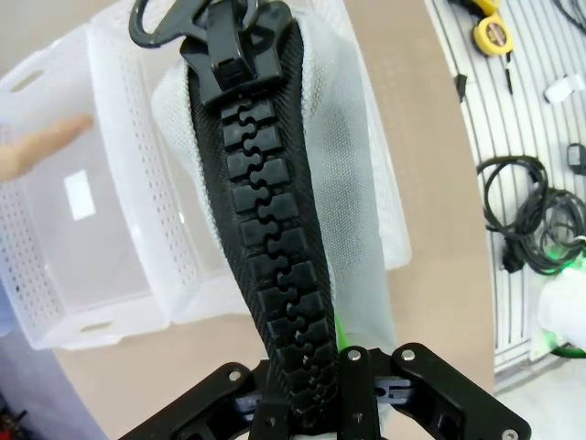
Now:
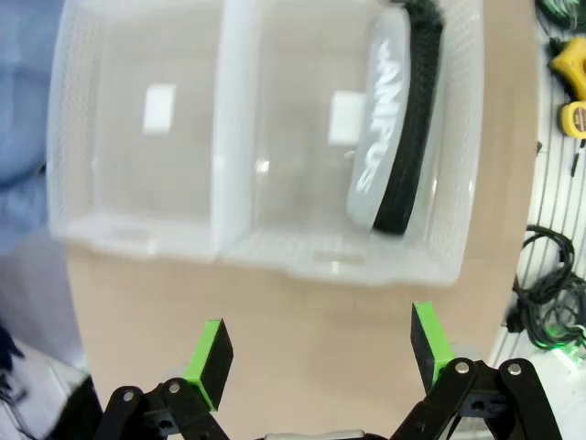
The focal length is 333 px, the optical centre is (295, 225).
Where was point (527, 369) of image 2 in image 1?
on the gripper
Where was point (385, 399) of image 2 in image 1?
hidden
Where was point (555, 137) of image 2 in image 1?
[478, 63]
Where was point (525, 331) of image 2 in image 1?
[526, 265]
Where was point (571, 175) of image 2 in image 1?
[510, 92]
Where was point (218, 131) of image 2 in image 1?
[123, 206]
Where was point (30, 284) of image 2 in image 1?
[58, 393]
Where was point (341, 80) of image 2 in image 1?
hidden
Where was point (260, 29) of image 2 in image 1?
[134, 89]
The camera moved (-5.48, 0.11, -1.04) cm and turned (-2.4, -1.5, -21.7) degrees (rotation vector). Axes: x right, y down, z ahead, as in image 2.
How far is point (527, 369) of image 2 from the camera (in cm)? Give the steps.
In image 1: it moves with the camera, so can't triangulate
Estimated depth ≈ 7.8 cm
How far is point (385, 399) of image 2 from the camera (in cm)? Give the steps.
In image 1: hidden, so can't triangulate
Estimated depth ≈ 39.4 cm
